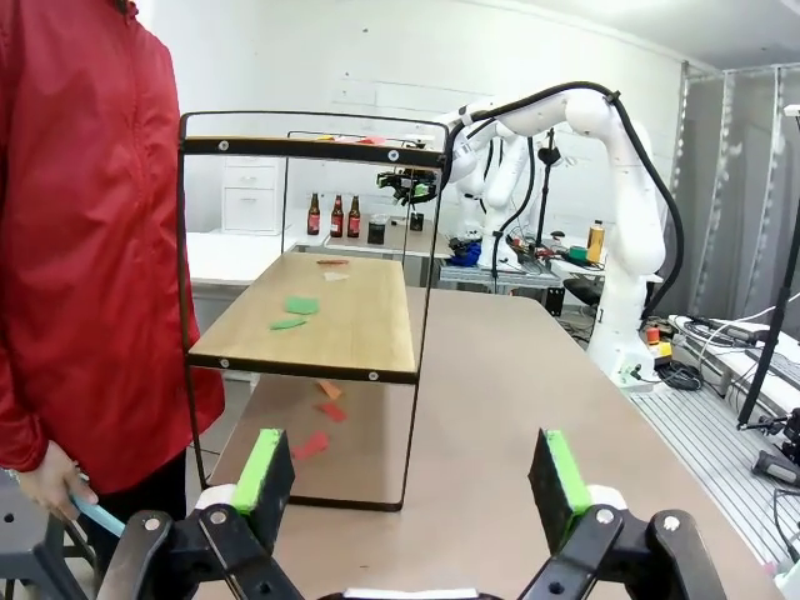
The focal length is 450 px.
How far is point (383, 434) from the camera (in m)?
0.558
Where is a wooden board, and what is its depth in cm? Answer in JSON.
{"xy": [356, 340], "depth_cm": 43.0}
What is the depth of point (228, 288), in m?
1.128
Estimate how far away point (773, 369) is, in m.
0.955
